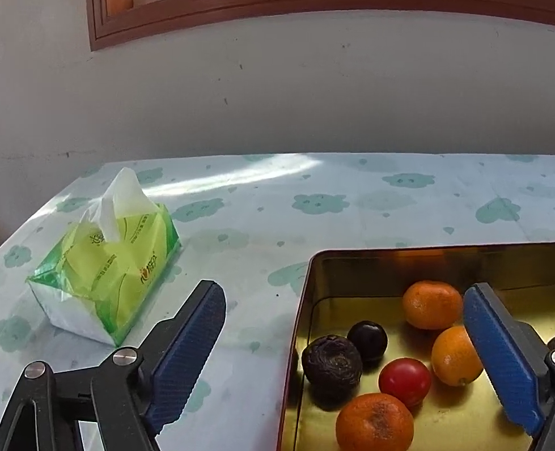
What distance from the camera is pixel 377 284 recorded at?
245 mm

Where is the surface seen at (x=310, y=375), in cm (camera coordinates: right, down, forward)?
(1.6, 8.8, 19.0)

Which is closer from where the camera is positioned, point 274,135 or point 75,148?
point 274,135

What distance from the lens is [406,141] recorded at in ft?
1.92

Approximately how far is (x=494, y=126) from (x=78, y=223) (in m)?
0.64

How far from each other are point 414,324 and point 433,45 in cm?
48.5

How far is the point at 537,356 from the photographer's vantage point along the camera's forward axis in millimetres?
64

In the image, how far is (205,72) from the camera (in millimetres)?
616

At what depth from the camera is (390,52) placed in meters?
0.51

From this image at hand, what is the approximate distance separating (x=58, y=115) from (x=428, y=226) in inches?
35.84

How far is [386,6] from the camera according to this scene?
1.520 ft

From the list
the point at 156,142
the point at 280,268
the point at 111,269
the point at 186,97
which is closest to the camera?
the point at 111,269

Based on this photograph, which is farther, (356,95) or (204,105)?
(204,105)

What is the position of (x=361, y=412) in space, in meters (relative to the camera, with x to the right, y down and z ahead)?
(0.038, 0.097, 0.157)

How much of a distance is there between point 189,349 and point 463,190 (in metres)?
0.39

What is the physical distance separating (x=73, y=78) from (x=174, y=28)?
33.0 centimetres

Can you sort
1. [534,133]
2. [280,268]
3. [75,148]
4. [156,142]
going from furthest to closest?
[75,148] > [156,142] > [534,133] > [280,268]

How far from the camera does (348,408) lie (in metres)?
0.16

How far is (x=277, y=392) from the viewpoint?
0.21 meters

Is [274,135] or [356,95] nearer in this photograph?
[356,95]

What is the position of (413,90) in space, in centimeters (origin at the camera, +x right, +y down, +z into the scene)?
(22.9, -23.2, 53.4)

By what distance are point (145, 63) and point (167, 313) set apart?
1.854 feet

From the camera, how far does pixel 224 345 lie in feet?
0.81
